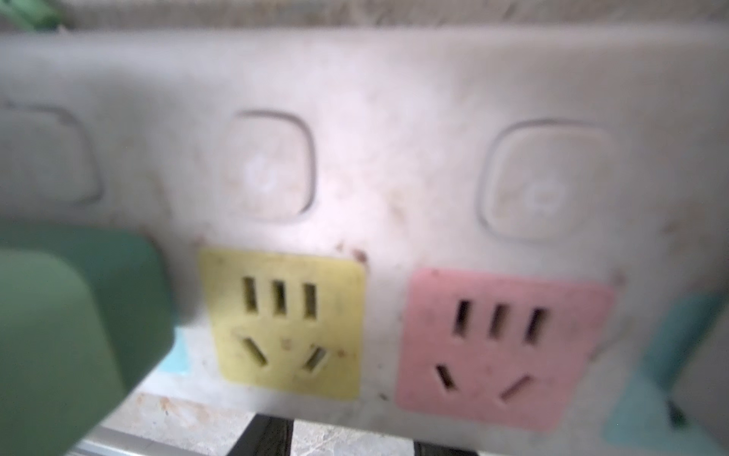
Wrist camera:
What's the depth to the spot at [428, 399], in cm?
Around 5.6 centimetres.
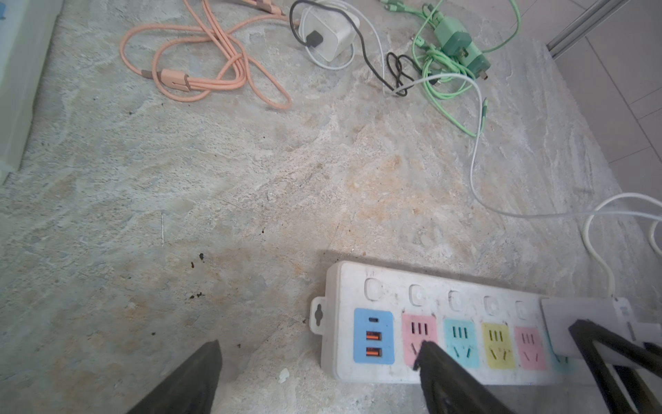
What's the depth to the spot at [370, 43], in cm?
Around 34.3 centimetres.
